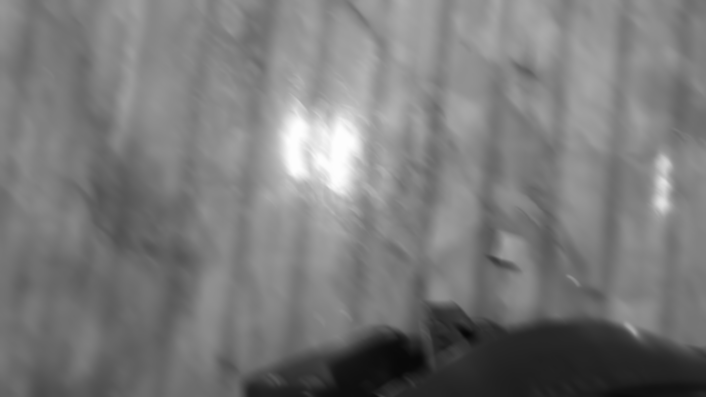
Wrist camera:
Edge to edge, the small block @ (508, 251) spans 2.3 cm.
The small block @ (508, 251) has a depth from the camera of 35.1 cm.
